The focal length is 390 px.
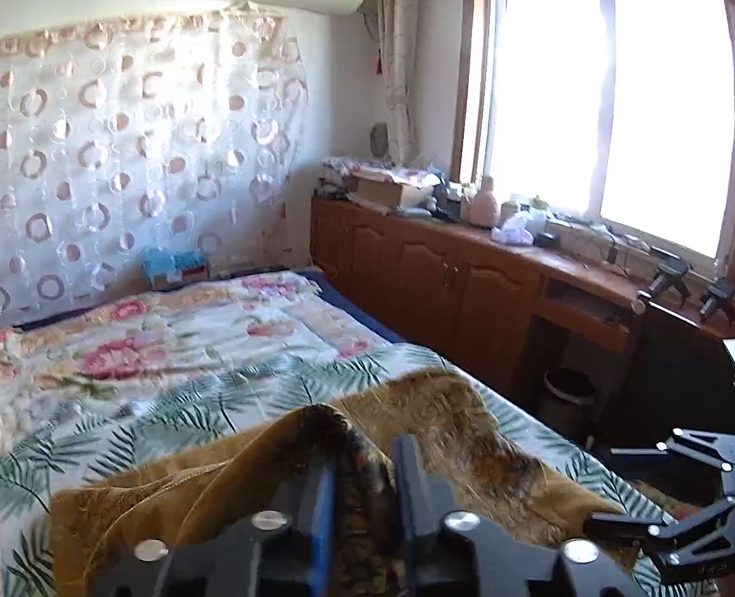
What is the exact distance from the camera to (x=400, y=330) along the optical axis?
73.36 inches

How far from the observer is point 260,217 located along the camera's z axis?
2.09m

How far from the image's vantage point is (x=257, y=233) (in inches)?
83.11

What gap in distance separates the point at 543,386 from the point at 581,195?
2.899 feet

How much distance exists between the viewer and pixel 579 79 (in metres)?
1.42

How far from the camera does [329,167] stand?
6.997 feet

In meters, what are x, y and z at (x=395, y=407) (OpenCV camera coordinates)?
(0.028, 0.109, 0.383)

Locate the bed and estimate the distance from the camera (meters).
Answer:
(175, 364), 0.907 meters

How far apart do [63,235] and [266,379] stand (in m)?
1.72

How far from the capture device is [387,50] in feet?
6.39

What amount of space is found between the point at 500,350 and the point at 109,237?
185.6 cm

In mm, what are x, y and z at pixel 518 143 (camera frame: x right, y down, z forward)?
(744, -795, 1754)

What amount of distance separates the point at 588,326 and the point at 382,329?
2.289ft

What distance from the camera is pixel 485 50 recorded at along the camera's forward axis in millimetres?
1697

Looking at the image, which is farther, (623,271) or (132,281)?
(132,281)

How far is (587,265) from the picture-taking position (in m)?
1.34

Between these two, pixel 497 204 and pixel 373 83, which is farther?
pixel 373 83

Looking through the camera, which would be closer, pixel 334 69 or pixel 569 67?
pixel 569 67
